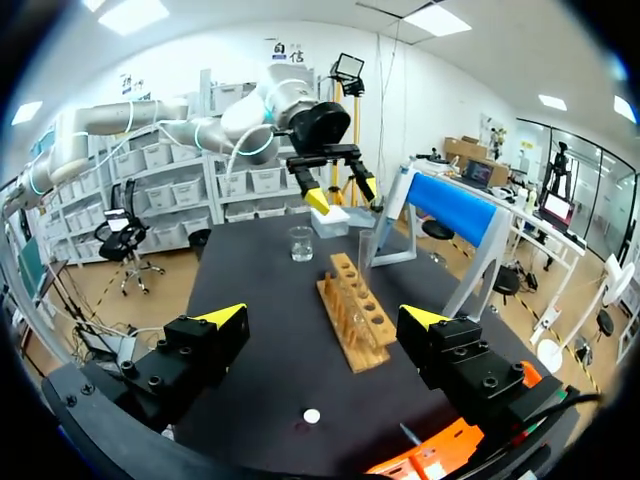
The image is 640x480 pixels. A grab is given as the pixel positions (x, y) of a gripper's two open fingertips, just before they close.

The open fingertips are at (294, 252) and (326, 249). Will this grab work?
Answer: No

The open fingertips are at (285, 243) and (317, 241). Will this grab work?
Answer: Yes

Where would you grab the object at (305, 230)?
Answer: [[286, 242], [316, 240]]

